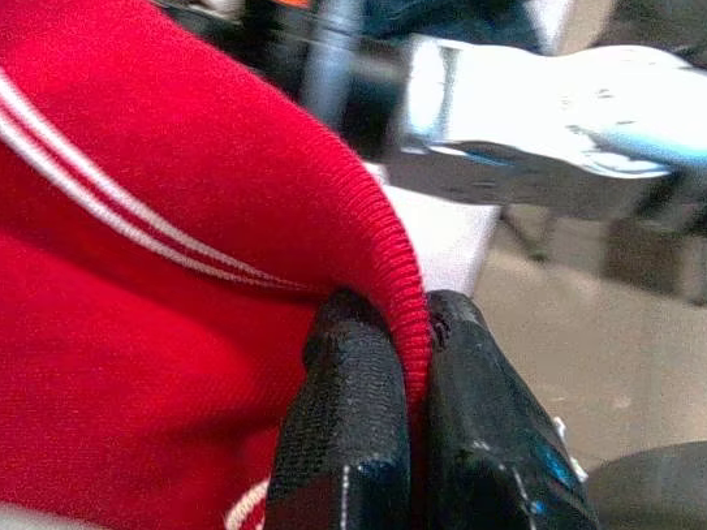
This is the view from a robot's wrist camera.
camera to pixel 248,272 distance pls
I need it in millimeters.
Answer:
It's 111 mm away.
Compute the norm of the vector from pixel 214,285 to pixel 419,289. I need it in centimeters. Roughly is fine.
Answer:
They're about 6 cm apart.
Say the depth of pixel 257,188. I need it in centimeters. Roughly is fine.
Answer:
The camera is 9 cm from pixel 257,188.
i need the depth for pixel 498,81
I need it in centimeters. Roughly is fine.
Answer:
19 cm, roughly.
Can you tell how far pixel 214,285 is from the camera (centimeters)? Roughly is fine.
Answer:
12 cm or so.
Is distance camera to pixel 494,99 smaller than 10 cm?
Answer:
No.
